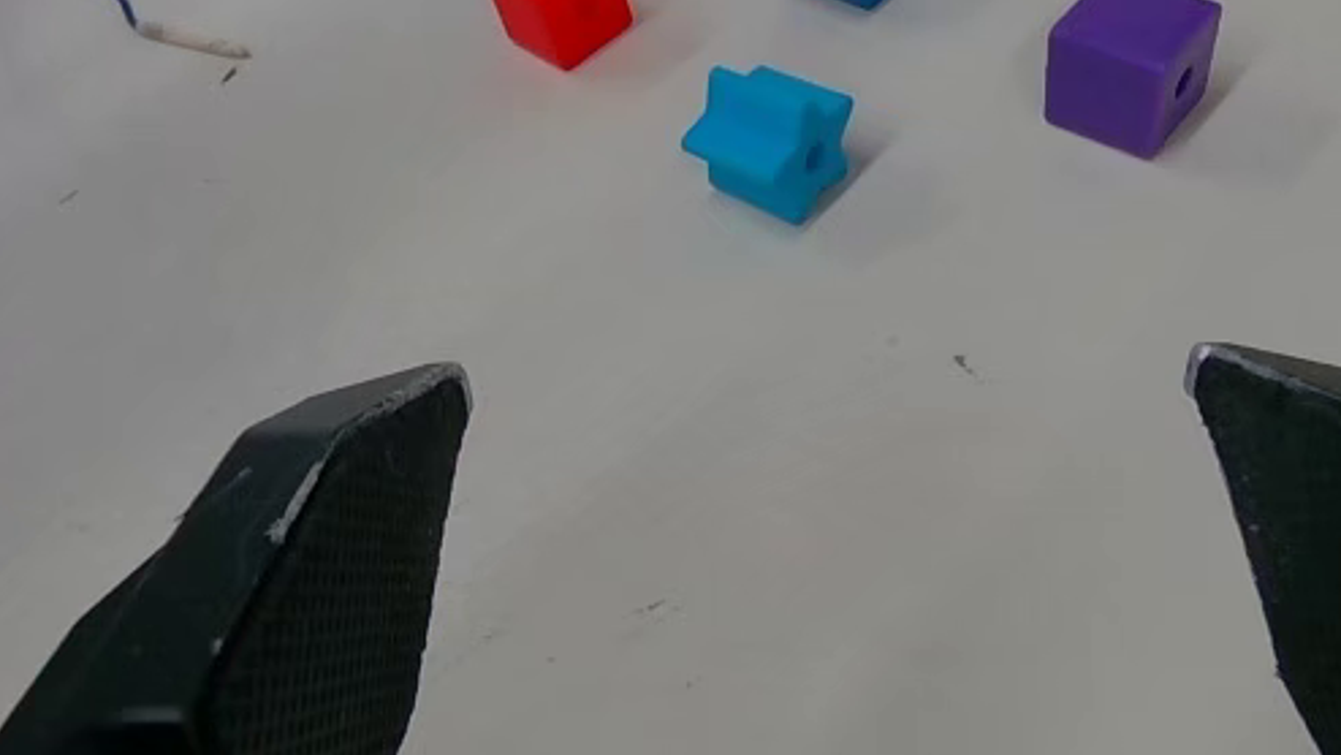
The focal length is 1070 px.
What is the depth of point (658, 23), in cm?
31.5
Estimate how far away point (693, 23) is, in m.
0.31
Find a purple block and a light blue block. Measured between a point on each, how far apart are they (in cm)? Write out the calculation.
Purple block: pixel (1130, 50), depth ~ 23.3 cm
Light blue block: pixel (769, 131), depth ~ 24.3 cm
Offset across the image ~ 8.1 cm
Depth offset = 24.3 - 23.3 = 1.0 cm
Straight-line distance = sqrt(offset across the image**2 + depth offset**2) = sqrt(8.1**2 + 1.0**2) = 8.2 cm
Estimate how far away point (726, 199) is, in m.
0.26
